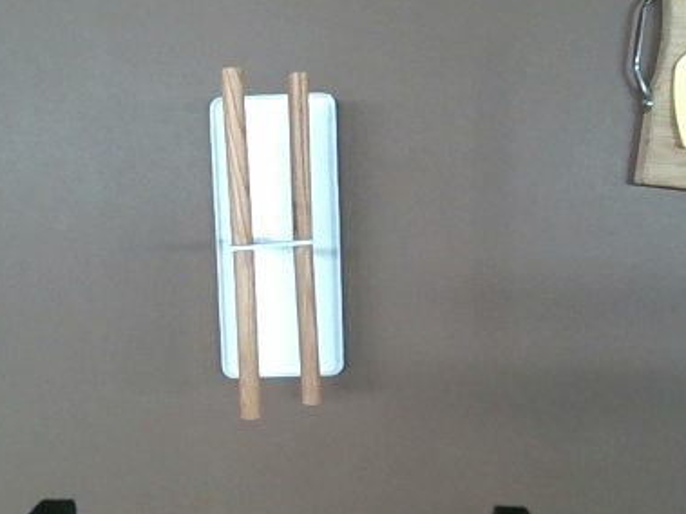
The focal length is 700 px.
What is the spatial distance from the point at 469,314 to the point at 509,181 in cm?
11.9

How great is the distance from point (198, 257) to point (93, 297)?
0.324ft

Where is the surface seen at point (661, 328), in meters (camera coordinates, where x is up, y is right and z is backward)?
(-0.063, 0.281, -0.620)

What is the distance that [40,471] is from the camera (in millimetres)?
615

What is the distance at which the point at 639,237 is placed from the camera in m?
0.614

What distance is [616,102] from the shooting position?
1.989 feet

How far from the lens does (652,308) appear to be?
618 mm

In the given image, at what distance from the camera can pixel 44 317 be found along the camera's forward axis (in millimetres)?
607

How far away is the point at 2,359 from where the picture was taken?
1.996ft

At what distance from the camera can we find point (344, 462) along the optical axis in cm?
62.1

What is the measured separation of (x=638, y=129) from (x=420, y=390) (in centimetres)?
29.2

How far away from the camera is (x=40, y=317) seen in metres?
0.607

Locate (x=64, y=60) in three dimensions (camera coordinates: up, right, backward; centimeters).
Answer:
(16.6, -23.6, -59.3)

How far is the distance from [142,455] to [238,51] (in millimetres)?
362

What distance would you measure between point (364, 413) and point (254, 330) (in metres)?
0.173

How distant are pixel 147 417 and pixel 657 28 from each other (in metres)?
0.554

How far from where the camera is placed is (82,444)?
61.5cm

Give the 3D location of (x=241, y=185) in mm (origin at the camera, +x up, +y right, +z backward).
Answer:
(49, -71, -490)
